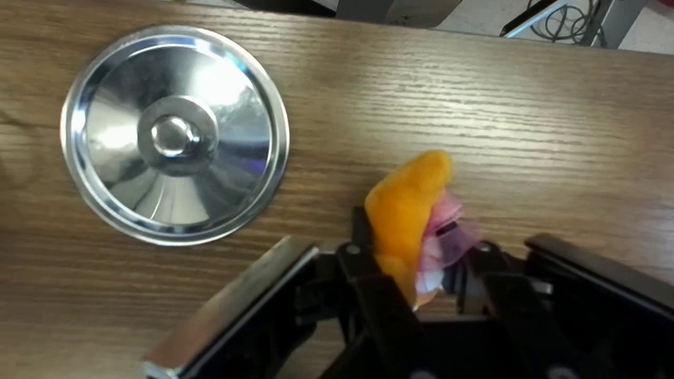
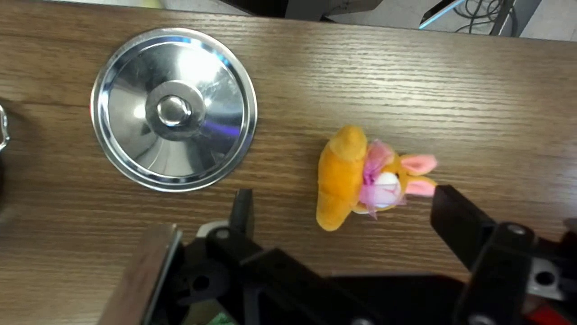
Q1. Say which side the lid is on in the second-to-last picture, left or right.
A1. left

